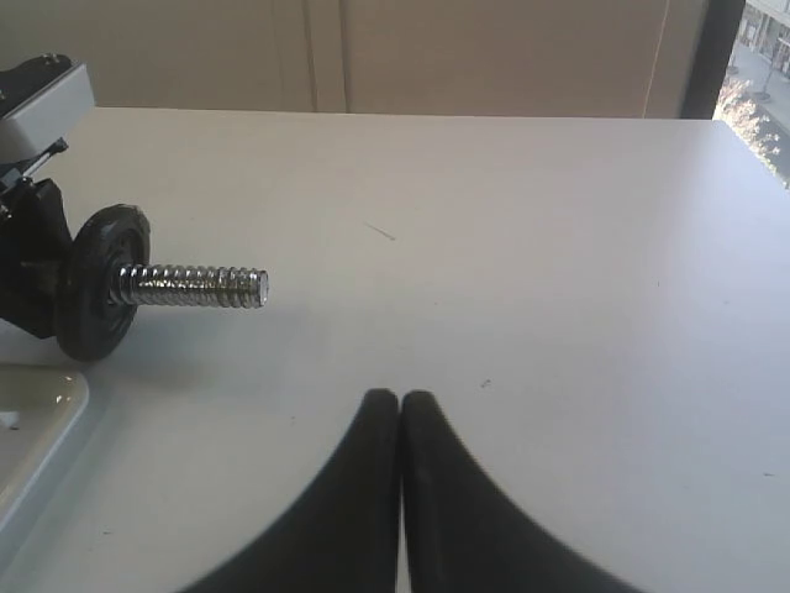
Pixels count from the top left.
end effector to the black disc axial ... 18.0 centimetres
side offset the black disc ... 15.1 centimetres to the left
